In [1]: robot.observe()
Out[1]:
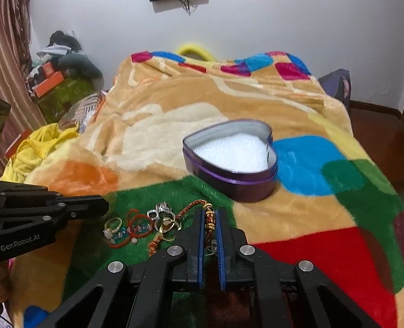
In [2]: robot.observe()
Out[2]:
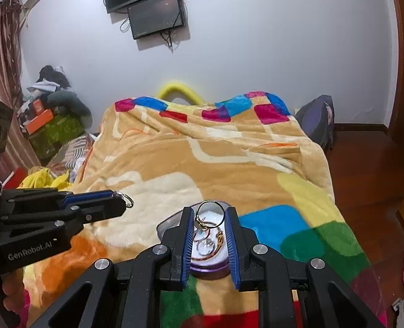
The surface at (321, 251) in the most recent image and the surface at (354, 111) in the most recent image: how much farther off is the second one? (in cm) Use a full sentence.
The surface at (354, 111) in the most recent image is farther from the camera than the surface at (321, 251) in the most recent image by 107.5 centimeters.
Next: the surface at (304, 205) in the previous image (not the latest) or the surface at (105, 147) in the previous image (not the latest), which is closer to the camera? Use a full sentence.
Of the surface at (304, 205) in the previous image (not the latest) and the surface at (105, 147) in the previous image (not the latest), the camera is closer to the surface at (304, 205) in the previous image (not the latest).
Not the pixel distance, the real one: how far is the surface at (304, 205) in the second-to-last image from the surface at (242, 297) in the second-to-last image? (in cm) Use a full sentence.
The distance from the surface at (304, 205) in the second-to-last image to the surface at (242, 297) in the second-to-last image is 9.5 centimeters.
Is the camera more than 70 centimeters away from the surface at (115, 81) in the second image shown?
yes
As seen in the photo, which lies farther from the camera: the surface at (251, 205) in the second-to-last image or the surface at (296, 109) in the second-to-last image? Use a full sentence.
Comparing the surface at (251, 205) in the second-to-last image with the surface at (296, 109) in the second-to-last image, the object at greater depth is the surface at (296, 109) in the second-to-last image.
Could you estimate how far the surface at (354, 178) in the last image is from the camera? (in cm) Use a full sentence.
Along the camera's viewing axis, the surface at (354, 178) in the last image is 96.0 centimeters out.
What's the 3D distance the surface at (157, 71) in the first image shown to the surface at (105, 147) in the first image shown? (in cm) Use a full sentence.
The straight-line distance between the surface at (157, 71) in the first image shown and the surface at (105, 147) in the first image shown is 43.3 centimeters.
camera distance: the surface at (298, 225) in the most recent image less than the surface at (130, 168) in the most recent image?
yes
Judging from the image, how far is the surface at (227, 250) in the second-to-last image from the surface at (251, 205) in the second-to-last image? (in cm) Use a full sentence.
The Euclidean distance from the surface at (227, 250) in the second-to-last image to the surface at (251, 205) in the second-to-last image measures 8.9 centimeters.
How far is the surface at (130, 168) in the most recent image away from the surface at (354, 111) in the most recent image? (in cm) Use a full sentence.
The distance of the surface at (130, 168) in the most recent image from the surface at (354, 111) in the most recent image is about 184.3 centimeters.
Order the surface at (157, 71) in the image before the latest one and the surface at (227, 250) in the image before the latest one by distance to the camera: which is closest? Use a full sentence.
Comparing the surface at (157, 71) in the image before the latest one and the surface at (227, 250) in the image before the latest one, the smaller distance from the camera belongs to the surface at (227, 250) in the image before the latest one.
